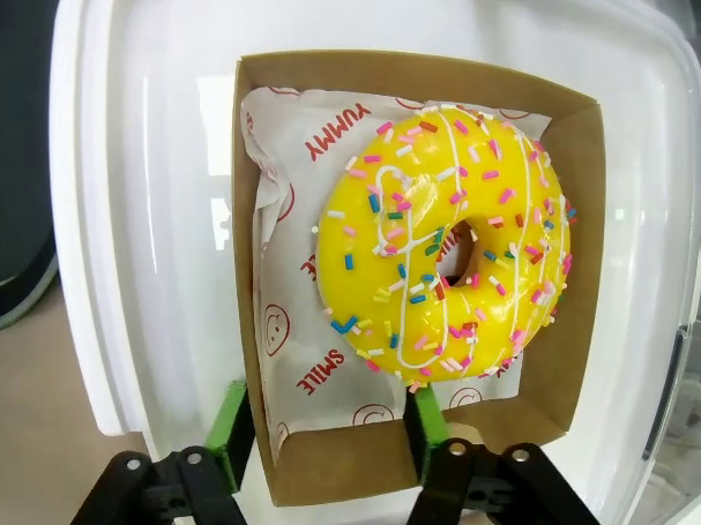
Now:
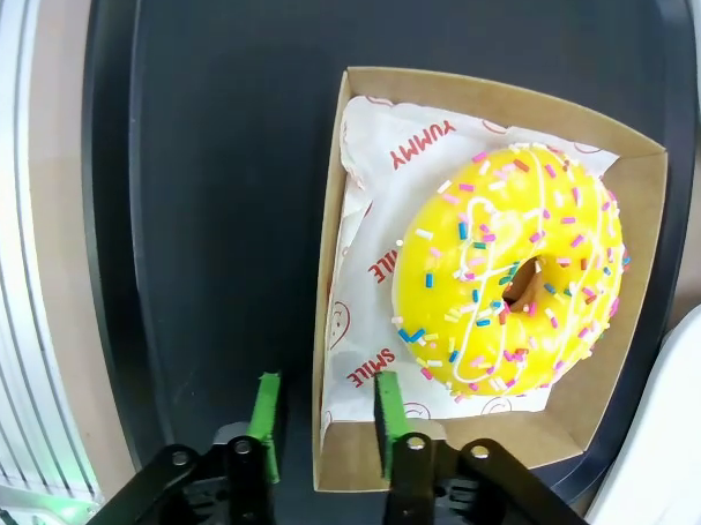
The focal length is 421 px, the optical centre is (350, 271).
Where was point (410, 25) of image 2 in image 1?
out of view
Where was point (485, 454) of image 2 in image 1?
on the gripper
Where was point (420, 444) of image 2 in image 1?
on the gripper
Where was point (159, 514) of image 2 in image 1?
on the gripper
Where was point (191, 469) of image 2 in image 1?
on the gripper
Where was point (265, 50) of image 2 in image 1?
out of view
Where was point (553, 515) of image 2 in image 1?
on the gripper
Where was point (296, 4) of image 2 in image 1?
out of view
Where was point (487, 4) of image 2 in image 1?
out of view
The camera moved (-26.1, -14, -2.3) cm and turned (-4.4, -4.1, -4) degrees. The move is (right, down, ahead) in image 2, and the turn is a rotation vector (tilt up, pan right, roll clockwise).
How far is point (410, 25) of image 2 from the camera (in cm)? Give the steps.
In image 1: out of view, so can't triangulate
Estimated depth ~ 12.2 cm
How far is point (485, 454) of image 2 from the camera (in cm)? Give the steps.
In image 1: it moves with the camera, so can't triangulate
Estimated depth ~ 9.1 cm
